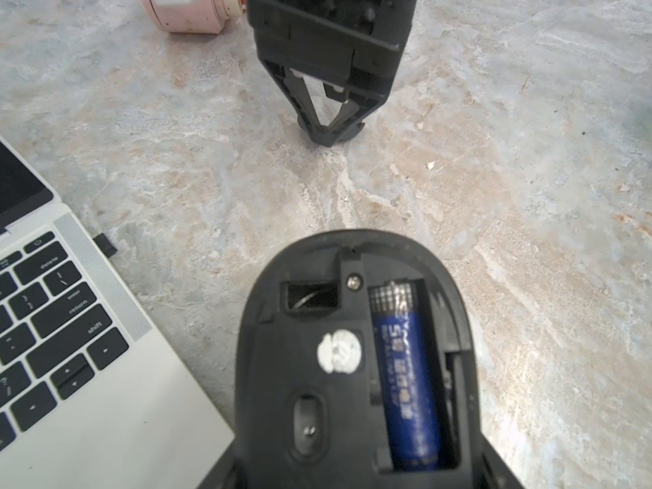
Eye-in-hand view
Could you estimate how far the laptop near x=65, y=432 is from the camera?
159 mm.
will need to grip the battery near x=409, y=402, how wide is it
11 mm.
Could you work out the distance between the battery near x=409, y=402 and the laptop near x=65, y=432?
184 mm.
